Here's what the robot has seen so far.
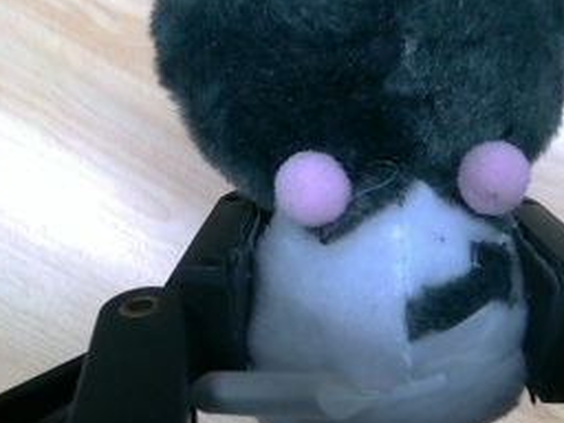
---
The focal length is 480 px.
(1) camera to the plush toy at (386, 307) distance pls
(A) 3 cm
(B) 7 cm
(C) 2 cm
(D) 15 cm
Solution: (B)
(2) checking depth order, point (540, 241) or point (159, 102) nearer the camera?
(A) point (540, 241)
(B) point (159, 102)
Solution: (A)
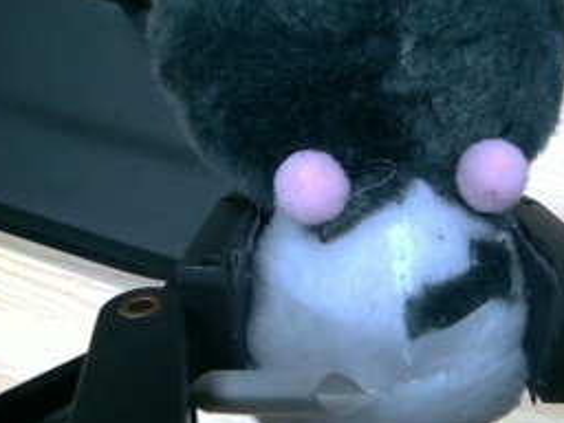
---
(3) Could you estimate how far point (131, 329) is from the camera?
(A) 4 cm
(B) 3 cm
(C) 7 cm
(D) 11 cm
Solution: (C)
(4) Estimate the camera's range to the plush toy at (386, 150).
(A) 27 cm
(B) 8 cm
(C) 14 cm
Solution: (B)
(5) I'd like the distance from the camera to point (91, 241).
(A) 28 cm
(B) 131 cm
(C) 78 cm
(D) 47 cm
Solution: (A)
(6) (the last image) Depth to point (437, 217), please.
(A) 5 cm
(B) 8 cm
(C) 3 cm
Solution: (B)
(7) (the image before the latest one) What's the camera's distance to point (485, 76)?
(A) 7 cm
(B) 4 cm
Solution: (A)
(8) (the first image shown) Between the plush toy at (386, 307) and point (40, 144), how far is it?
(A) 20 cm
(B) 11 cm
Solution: (A)
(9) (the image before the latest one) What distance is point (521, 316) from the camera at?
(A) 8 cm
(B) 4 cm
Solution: (A)
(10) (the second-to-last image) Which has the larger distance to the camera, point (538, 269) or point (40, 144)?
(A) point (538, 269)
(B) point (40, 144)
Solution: (B)
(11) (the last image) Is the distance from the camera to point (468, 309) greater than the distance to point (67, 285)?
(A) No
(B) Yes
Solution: (A)
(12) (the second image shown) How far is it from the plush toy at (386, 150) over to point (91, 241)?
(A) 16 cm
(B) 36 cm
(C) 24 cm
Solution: (C)
